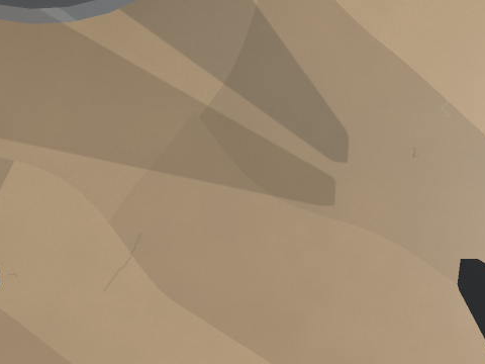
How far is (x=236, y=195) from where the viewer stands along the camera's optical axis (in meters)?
0.152

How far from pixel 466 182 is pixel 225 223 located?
67 millimetres

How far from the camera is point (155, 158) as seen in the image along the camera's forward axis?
0.495 feet

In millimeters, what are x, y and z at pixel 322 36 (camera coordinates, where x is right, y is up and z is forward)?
(20, 36, 136)

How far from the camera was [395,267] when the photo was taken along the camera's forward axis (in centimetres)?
15.6

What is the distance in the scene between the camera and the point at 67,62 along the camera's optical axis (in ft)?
0.473

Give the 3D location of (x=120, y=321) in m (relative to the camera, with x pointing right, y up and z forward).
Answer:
(-0.038, -0.043, 0.170)

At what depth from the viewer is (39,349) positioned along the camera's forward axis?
176mm

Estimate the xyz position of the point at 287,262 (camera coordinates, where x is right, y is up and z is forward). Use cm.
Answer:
(1.3, -2.3, 15.8)

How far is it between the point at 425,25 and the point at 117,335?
0.127 meters

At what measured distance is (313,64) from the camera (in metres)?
0.139

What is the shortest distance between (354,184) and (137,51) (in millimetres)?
68

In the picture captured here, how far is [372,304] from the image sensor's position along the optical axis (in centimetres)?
16.0

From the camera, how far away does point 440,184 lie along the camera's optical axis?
5.76 inches

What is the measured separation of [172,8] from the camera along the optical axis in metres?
0.137

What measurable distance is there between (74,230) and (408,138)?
0.321ft
